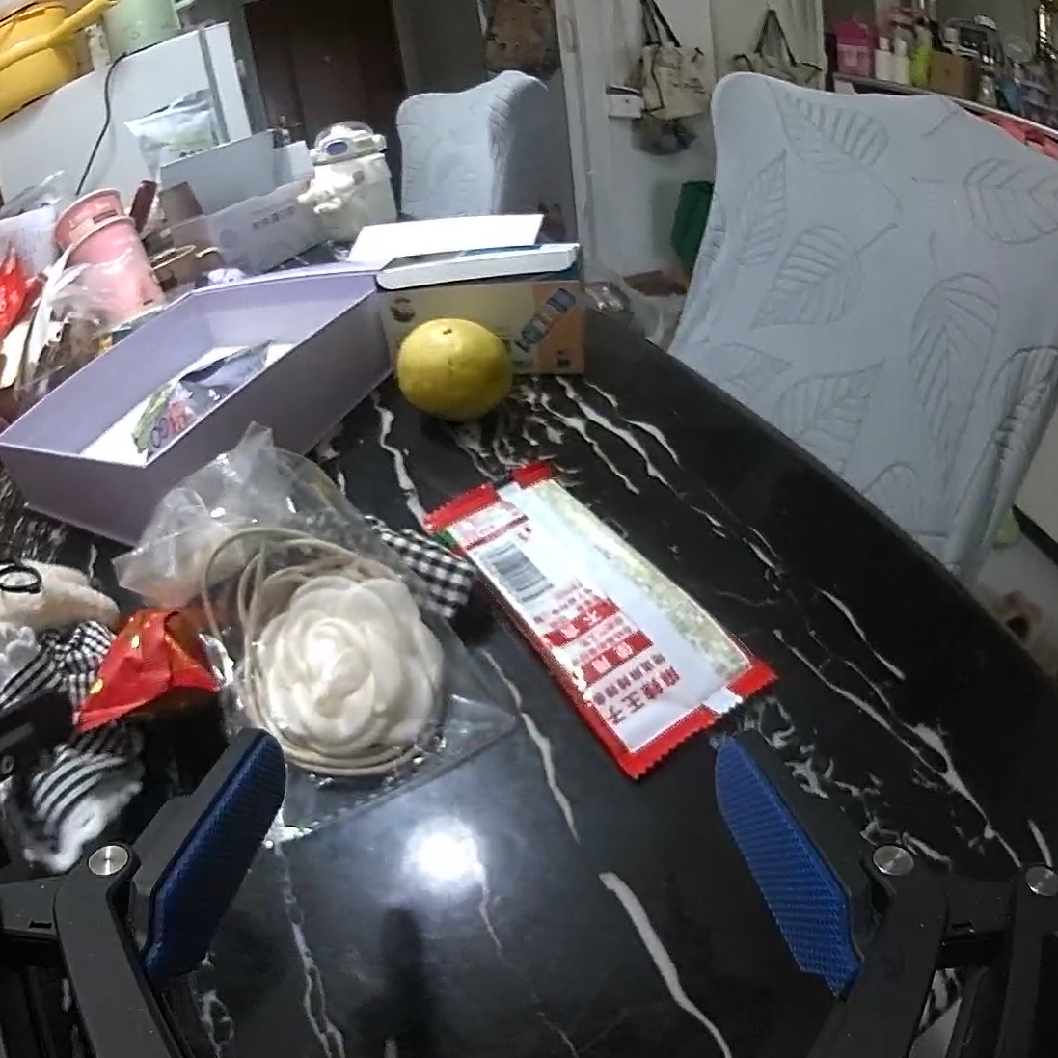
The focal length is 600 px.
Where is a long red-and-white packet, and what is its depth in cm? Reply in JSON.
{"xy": [591, 623], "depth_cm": 19.1}
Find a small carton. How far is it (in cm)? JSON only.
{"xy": [485, 305], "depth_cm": 30.5}
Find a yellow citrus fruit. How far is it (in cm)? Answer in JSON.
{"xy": [456, 367], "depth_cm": 26.8}
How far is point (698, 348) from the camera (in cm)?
56.9
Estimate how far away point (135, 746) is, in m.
0.169
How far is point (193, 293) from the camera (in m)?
0.421
